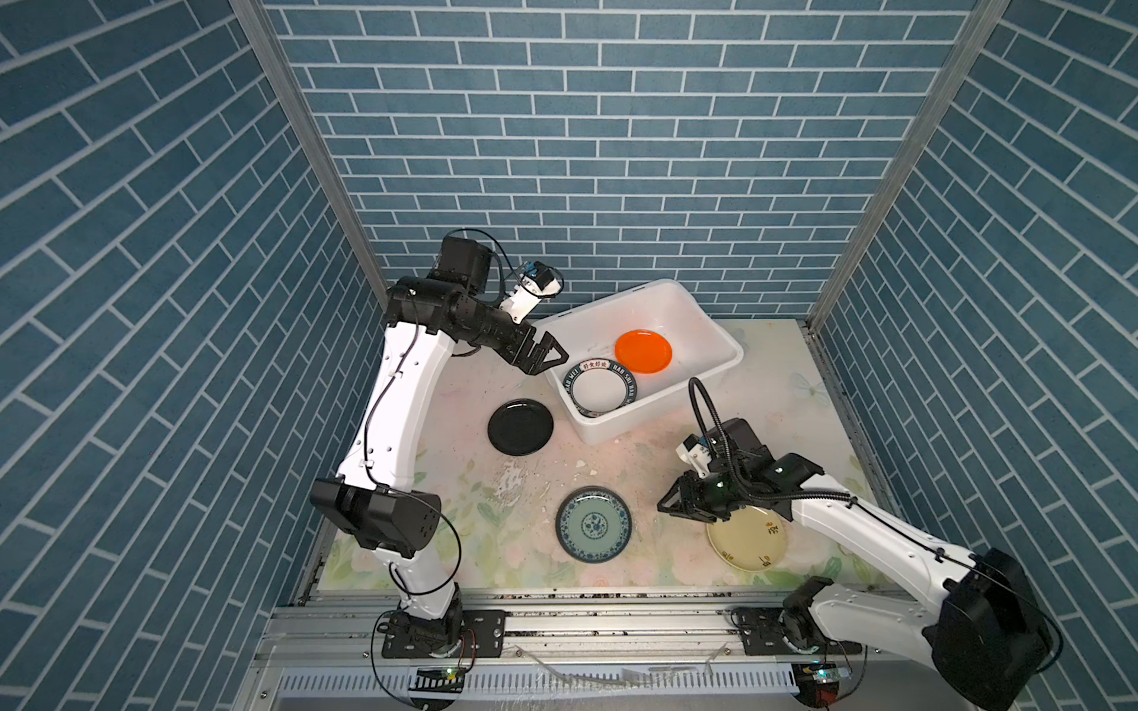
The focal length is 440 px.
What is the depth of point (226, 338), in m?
0.671
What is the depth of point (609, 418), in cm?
86.3
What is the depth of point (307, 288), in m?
0.870
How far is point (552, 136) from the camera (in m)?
0.879
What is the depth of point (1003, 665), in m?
0.404
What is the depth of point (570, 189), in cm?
96.8
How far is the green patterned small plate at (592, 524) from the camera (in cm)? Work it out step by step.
Edges: (565, 497), (619, 551)
True size ≈ 14.8 cm
Size in the image = sqrt((619 - 565)^2 + (551 - 497)^2) = 76 px
Distance = focal length * true size / size in the image = 440 * 14.8 / 76 = 85.7 cm
